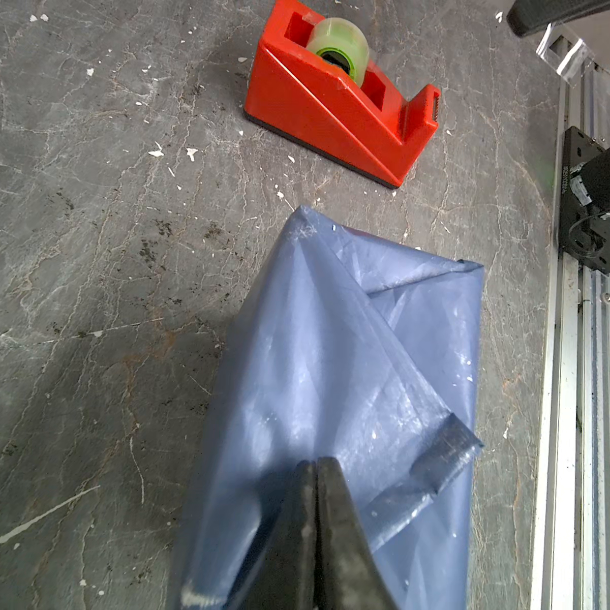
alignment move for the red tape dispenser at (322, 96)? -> Right: 5mm; up: 94mm.
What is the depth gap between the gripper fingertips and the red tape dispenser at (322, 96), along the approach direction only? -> 225mm.
